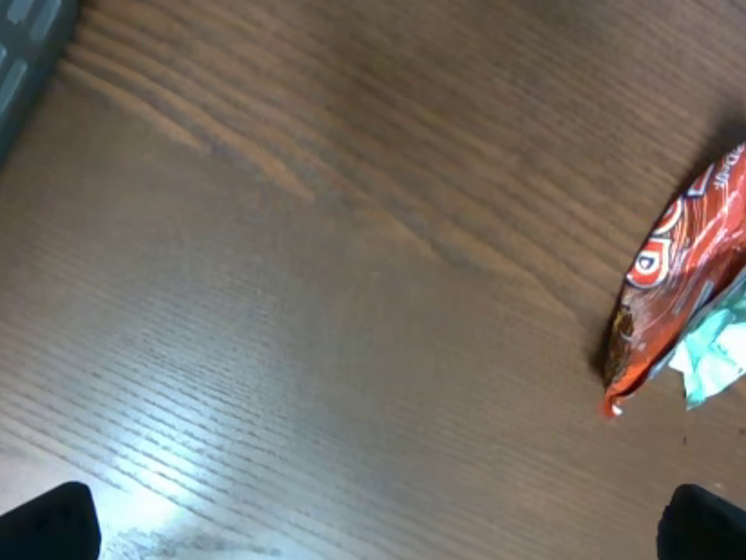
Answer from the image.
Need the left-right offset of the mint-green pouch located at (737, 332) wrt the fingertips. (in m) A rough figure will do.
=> 0.19 m to the right
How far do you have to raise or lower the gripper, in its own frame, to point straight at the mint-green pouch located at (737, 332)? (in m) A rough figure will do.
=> 0.07 m down
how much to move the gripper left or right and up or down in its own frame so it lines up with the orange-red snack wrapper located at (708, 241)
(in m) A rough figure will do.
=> 0.18 m to the right / 0.03 m down
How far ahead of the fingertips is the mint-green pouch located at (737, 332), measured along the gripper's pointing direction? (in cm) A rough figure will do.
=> 20 cm
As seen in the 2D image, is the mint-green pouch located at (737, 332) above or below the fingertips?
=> above
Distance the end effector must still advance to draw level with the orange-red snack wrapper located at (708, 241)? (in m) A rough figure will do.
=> 0.22 m
